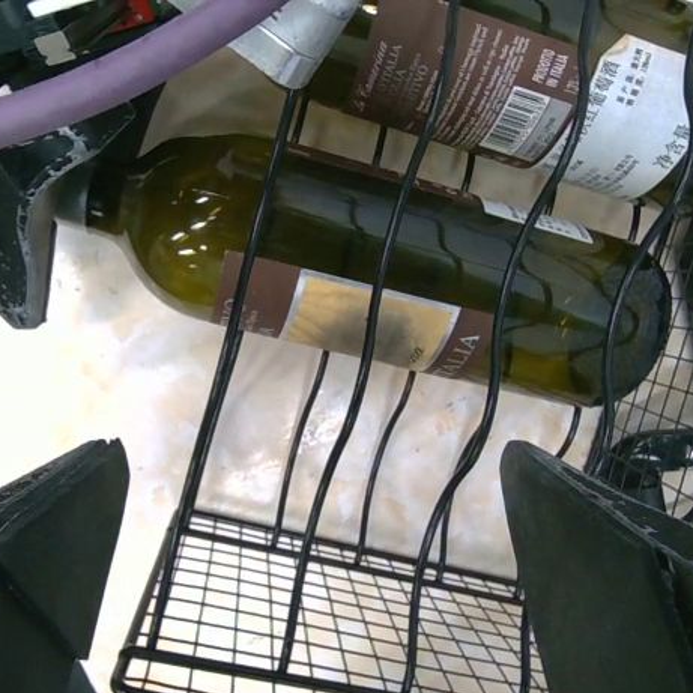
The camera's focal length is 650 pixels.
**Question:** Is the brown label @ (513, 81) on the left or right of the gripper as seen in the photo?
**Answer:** Right!

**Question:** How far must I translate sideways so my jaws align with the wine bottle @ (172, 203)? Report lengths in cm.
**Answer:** Close to 5.0cm to the left.

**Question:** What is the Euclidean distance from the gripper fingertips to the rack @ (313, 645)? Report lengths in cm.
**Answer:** Something like 22.4cm.

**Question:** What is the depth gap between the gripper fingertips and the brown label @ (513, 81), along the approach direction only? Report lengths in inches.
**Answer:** 5.5in more.

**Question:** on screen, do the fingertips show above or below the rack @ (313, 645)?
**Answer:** The fingertips appear above the rack @ (313, 645) in the frame.

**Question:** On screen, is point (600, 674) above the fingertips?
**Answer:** No.

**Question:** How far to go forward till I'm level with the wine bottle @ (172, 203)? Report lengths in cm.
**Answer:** 11.0cm more.

